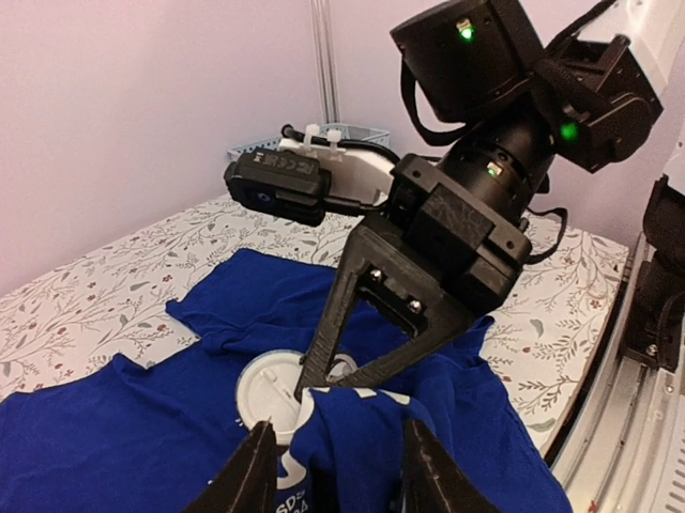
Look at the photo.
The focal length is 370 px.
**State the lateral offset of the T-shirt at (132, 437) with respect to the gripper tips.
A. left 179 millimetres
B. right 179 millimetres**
A

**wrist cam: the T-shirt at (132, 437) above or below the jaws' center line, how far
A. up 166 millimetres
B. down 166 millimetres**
B

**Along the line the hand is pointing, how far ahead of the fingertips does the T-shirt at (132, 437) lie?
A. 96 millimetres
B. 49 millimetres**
A

